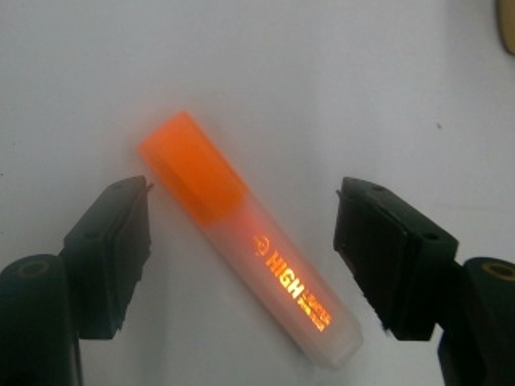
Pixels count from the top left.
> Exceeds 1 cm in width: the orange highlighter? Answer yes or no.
Yes.
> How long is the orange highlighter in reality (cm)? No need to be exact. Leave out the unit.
12
